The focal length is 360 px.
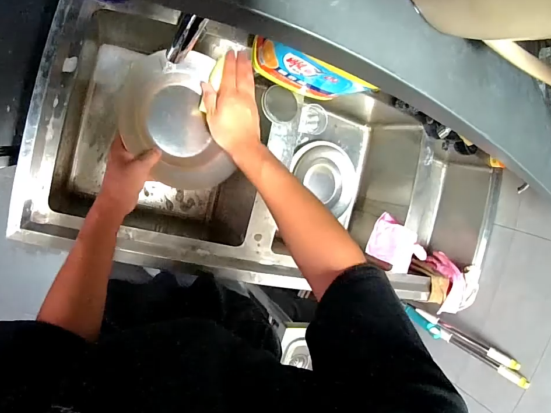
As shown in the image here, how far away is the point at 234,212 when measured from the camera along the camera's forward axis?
0.91 metres

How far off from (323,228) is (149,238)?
364 mm

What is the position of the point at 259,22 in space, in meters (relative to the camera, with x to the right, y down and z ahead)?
(-0.002, -0.083, 0.150)

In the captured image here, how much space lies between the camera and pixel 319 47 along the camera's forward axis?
161 millimetres

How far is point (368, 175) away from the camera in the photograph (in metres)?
1.12

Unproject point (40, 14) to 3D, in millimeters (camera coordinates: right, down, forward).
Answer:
(-388, -352, 468)

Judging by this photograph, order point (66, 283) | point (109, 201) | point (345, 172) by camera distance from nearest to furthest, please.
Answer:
1. point (66, 283)
2. point (109, 201)
3. point (345, 172)

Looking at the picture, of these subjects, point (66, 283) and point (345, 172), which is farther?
point (345, 172)

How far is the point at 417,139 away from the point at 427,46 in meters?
0.85

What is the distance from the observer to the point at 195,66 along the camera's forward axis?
562 mm

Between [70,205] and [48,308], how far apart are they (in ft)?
1.63

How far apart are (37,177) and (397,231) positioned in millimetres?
882

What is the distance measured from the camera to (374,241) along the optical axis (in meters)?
1.00

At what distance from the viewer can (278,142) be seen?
74.8 centimetres

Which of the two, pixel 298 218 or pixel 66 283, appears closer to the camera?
pixel 66 283

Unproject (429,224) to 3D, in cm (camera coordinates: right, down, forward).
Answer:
(64.2, 7.1, 137.4)

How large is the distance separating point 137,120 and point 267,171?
207 millimetres

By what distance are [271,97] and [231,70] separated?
16.2 cm

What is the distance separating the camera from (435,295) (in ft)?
3.51

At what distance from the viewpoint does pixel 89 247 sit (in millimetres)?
406

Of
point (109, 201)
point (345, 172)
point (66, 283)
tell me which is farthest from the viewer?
point (345, 172)

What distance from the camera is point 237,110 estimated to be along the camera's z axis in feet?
1.76
